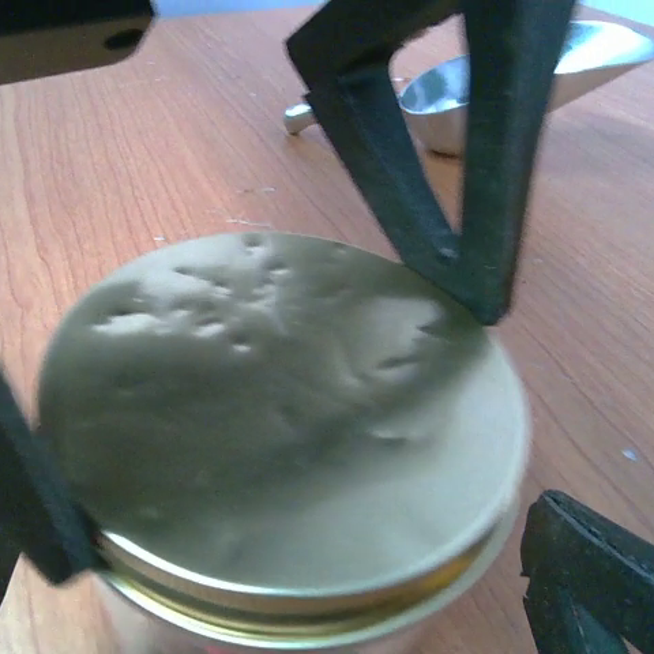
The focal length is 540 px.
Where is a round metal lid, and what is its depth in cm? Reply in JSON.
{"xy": [278, 418], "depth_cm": 8.2}
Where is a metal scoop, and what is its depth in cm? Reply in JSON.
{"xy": [601, 51], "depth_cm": 24.3}
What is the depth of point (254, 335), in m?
0.10
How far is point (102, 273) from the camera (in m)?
0.22
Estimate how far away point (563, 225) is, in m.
0.25
